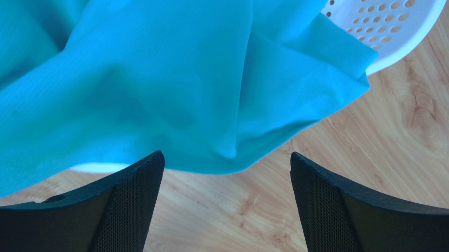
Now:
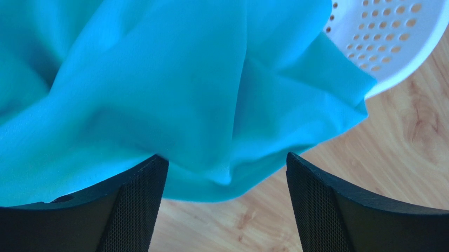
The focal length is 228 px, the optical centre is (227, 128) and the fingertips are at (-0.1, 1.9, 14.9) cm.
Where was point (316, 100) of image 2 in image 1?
[319, 72]
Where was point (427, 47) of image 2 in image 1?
[425, 25]
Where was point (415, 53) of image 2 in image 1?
[414, 32]
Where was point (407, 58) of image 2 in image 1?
[407, 37]
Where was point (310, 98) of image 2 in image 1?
[313, 70]
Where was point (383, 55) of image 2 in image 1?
[383, 35]
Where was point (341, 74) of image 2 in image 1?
[343, 48]
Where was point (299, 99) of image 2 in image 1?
[303, 71]
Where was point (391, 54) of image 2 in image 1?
[391, 34]
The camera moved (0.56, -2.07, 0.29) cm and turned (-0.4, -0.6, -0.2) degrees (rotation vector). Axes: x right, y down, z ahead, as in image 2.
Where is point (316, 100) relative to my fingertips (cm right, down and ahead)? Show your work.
Same point in image 1: (319, 72)
Lens distortion: small
Without the rotation = (319, 72) rotated by (0.4, 0.6, 0.2) degrees = (322, 70)
Disparity in y = 70 − 100 = -30 px
Pixels from centre = 70 − 128 = -58 px
Depth = (focal length × move down − pixels from centre × move ahead) / disparity = (228 × (-2.07) − (-58) × 0.29) / (-30) = (-471.96 − (-16.82)) / (-30) = -455.14 / (-30) = 15.2 cm
Right of the camera = (x − centre x) × depth / focal length = (316 − 227) × 15.2 / 228 = 5.9 cm
Down from the camera = (y − centre y) × depth / focal length = (100 − 128) × 15.2 / 228 = -1.9 cm
Offset = (right, down, depth) − fingertips = (5.9, -1.9, 15.2) − (-0.1, 1.9, 14.9) = (6.0, -3.8, 0.3) cm
If I closed now, would that point be between the fingertips? no
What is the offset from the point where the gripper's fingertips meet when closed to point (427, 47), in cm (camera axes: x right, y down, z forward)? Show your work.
Same point in image 1: (425, 25)
Lens distortion: small
Without the rotation = (425, 25) rotated by (0.4, 0.6, 0.2) degrees = (430, 23)
Disparity in y = 23 − 47 = -24 px
Pixels from centre = 23 − 128 = -105 px
Depth = (focal length × move down − pixels from centre × move ahead) / disparity = (228 × (-2.07) − (-105) × 0.29) / (-24) = (-471.96 − (-30.45)) / (-24) = -441.51 / (-24) = 18.4 cm
Right of the camera ≈ 16.3 cm
Down from the camera ≈ -6.6 cm
Offset = (right, down, depth) − fingertips = (16.3, -6.6, 18.4) − (-0.1, 1.9, 14.9) = (16.4, -8.5, 3.5) cm
If I closed now, would that point be between the fingertips? no
